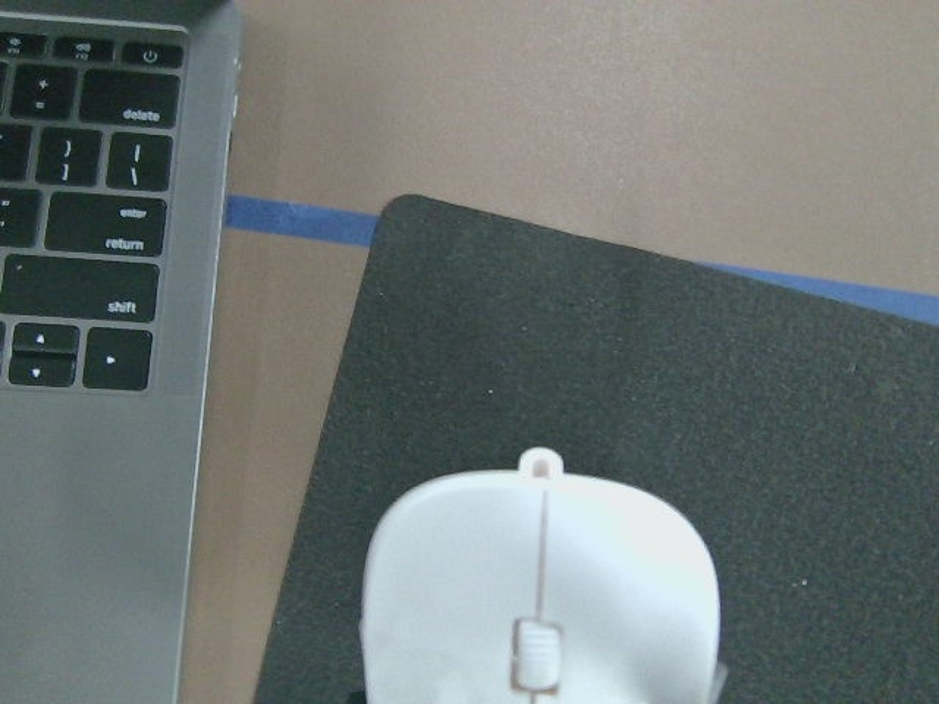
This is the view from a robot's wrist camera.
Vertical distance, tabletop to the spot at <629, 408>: 0.0 cm
